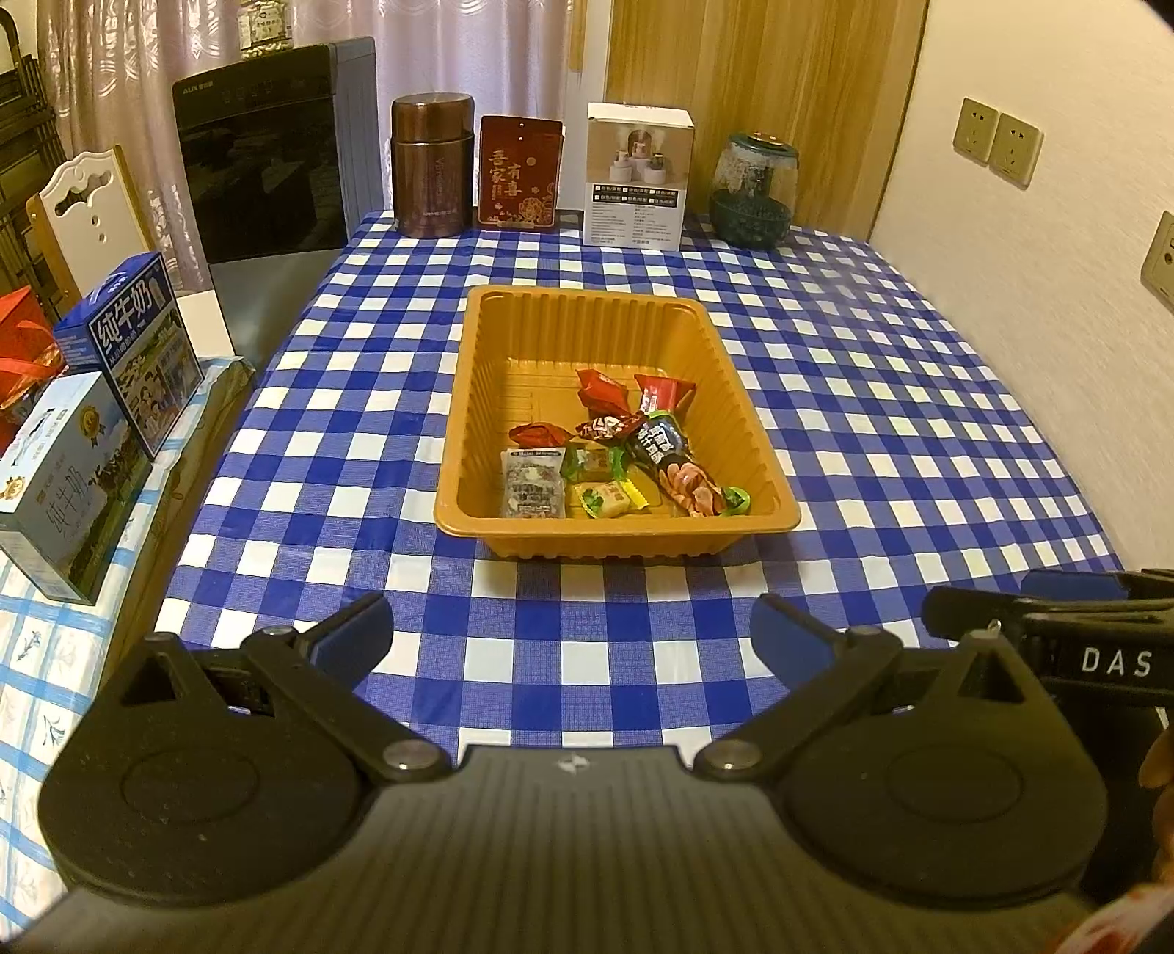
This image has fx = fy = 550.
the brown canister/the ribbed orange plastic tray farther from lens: The brown canister
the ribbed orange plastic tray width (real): 21 centimetres
